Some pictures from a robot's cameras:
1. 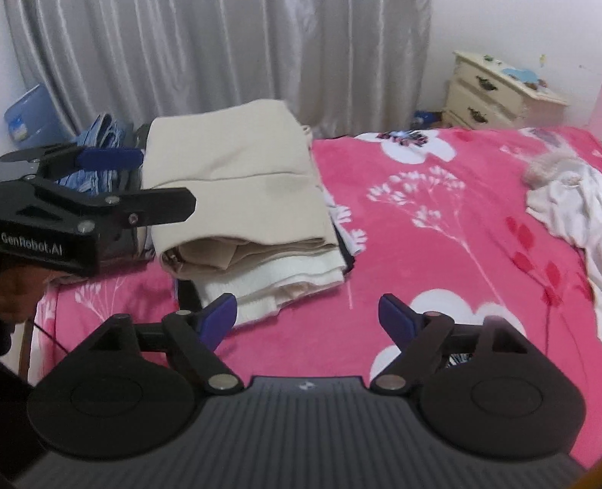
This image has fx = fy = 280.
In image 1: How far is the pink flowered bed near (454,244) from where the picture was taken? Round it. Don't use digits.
forty-two centimetres

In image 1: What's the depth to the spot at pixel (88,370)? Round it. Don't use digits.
five centimetres

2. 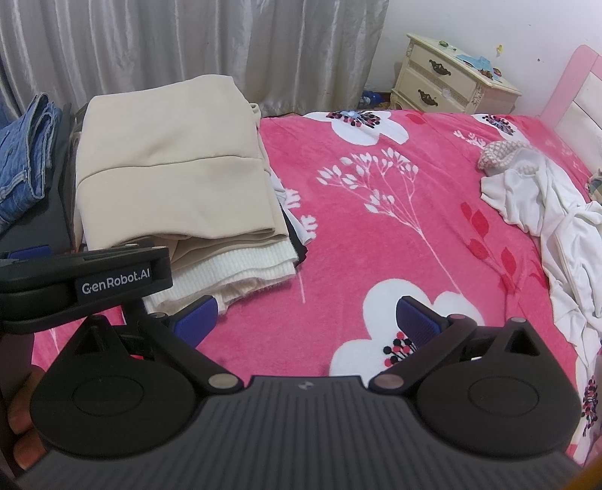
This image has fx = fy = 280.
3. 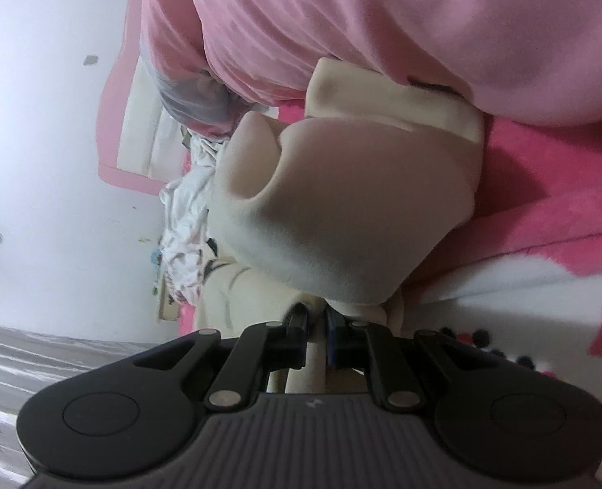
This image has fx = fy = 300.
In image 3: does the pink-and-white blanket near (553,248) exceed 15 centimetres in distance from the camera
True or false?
false

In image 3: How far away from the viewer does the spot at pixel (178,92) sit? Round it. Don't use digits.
forty centimetres

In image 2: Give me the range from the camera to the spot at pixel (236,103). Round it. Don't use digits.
thirty-four centimetres

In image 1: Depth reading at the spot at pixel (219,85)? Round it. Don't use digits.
one hundred twenty-one centimetres

